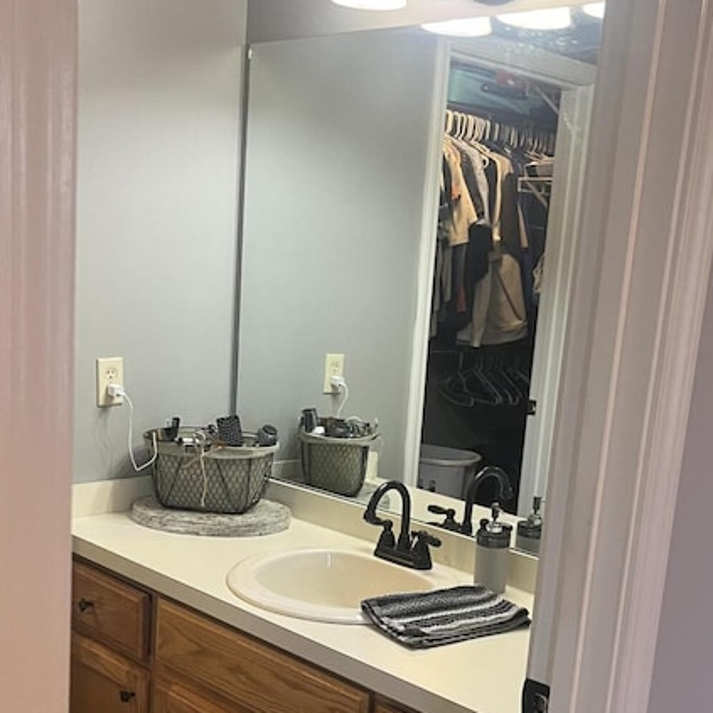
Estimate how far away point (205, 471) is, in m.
2.71
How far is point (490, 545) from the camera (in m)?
2.29
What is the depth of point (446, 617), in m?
2.08
